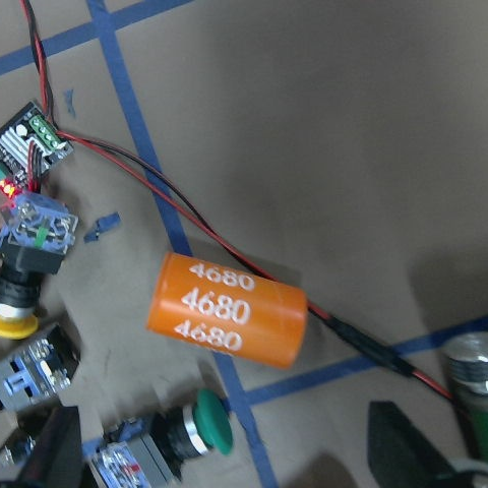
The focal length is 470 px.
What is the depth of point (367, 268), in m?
0.283
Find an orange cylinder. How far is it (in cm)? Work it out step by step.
Position in the image: (229, 310)
Opposite edges: (154, 290), (303, 331)
Size in pixels = sqrt((303 - 154)**2 + (331 - 290)**2) = 155 px
Actual size ~ 8.0 cm
Depth = focal length * actual size / size in pixels = 470 * 8.0 / 155 = 24.3 cm
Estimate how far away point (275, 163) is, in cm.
27.8
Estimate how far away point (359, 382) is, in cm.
29.1
